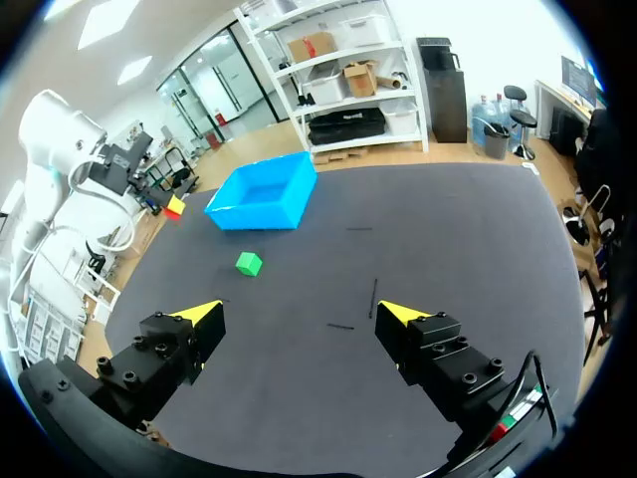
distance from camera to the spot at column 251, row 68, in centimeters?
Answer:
About 269.3 centimeters.
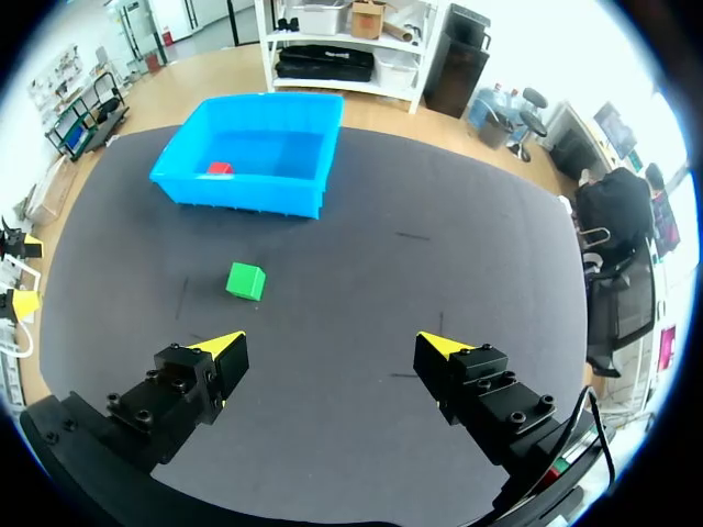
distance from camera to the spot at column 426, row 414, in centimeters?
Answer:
About 19.9 centimeters.
